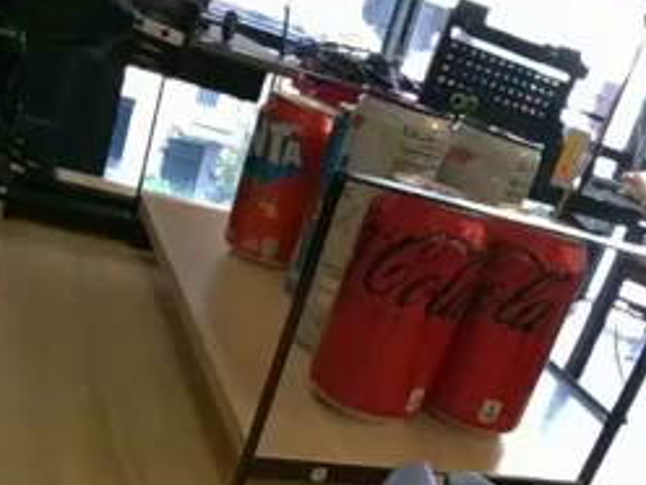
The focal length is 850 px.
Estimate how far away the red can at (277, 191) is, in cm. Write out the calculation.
True size ≈ 12.1 cm
Edge pixels: (258, 258), (305, 98)
Size in pixels = √((305 − 258)² + (258 − 98)²) = 167 px
Depth = focal length × true size / size in pixels = 850 × 12.1 / 167 = 61.6 cm
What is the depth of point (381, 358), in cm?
43.3
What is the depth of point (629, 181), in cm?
330.6
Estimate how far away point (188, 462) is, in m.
0.446
